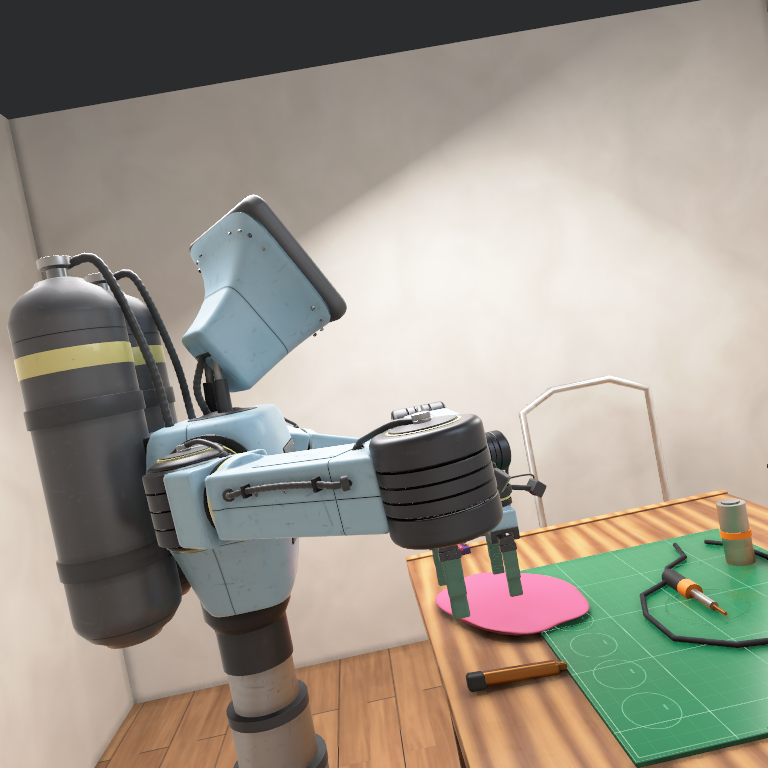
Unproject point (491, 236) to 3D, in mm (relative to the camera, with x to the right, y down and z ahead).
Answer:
(482, -661, 2944)

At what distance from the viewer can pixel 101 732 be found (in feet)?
8.405

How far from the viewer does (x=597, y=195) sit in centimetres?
296.6

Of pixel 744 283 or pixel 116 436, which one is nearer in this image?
pixel 116 436

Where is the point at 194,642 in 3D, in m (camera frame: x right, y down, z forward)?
(-0.842, 1.149, 2.920)

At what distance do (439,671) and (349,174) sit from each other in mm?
2262

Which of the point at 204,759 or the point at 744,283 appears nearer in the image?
the point at 204,759

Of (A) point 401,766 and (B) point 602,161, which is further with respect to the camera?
(B) point 602,161

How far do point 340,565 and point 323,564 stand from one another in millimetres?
76

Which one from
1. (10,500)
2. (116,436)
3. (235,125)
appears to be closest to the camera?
(116,436)

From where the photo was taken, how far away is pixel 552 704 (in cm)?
97.4

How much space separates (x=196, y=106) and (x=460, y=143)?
116.5 cm

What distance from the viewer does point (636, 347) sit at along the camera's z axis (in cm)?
299.6

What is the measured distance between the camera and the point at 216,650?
2.926 meters

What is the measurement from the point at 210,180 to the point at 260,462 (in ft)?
8.211

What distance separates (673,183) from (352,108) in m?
1.487

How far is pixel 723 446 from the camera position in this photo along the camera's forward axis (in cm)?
303.3

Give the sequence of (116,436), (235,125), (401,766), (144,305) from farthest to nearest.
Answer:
(235,125) → (401,766) → (144,305) → (116,436)

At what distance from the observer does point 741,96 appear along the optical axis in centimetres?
299.1

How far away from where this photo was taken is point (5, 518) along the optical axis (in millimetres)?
2192

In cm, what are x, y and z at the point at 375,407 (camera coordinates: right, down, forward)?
(-3.8, 10.5, 293.6)

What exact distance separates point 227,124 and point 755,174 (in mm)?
2391

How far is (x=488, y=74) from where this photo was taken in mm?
2923
